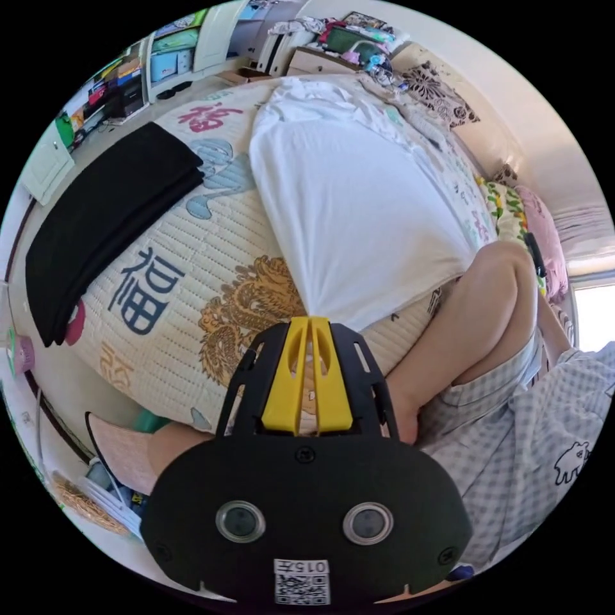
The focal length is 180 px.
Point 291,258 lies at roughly 18.1 centimetres from the camera.
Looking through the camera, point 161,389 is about 11.8 centimetres away.
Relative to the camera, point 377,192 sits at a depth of 22.8 centimetres.
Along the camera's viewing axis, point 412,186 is 26.7 centimetres out.
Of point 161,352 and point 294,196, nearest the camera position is point 161,352.
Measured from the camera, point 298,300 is 18.2 centimetres away.
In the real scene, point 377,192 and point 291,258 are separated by 18.4 centimetres, point to point.
